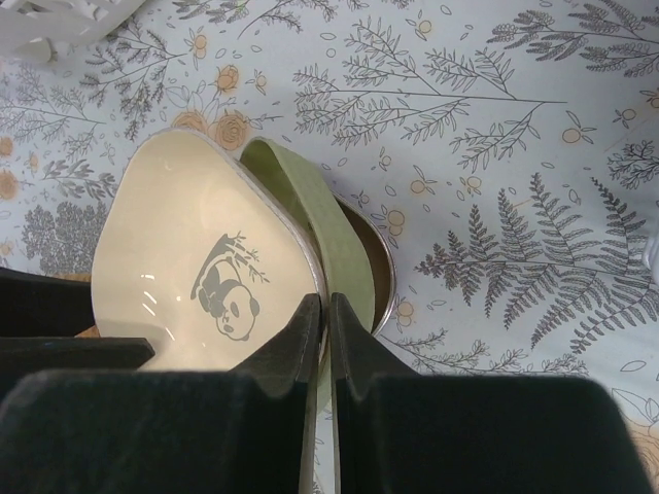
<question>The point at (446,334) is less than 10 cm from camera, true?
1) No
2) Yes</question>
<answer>1)</answer>
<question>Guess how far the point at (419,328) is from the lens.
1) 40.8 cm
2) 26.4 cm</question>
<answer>2)</answer>
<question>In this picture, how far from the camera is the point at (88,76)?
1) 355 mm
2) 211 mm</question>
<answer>1)</answer>
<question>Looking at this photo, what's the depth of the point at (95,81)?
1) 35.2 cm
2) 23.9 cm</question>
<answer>1)</answer>
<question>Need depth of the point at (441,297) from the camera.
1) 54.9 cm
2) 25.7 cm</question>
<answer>2)</answer>
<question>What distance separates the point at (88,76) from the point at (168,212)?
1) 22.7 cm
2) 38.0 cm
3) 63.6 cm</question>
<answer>1)</answer>
